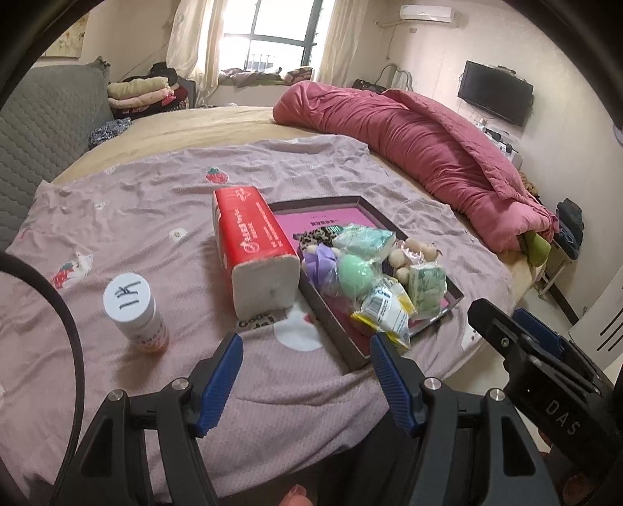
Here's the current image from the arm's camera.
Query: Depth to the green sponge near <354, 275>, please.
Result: The depth is 0.272 meters.
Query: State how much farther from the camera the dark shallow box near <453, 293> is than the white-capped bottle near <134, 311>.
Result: Approximately 0.185 meters.
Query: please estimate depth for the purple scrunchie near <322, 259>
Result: I'd say 0.292 meters.
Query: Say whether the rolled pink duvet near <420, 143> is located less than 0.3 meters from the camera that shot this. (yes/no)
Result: no
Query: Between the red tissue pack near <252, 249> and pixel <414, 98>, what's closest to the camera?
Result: The red tissue pack near <252, 249>, it seems.
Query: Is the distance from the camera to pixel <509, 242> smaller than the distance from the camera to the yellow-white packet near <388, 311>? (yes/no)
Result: no
